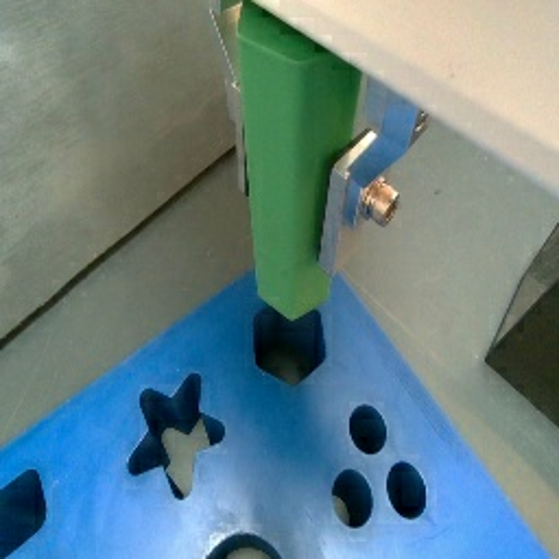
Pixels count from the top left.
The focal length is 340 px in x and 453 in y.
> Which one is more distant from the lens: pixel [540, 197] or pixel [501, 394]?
Between pixel [540, 197] and pixel [501, 394], the object deeper in the scene is pixel [540, 197].
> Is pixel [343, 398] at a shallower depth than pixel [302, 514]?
nope
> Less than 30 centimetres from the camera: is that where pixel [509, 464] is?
yep
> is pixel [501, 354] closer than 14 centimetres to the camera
nope
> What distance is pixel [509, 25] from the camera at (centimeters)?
Relative to the camera, pixel [509, 25] sits at a depth of 6.6 centimetres.
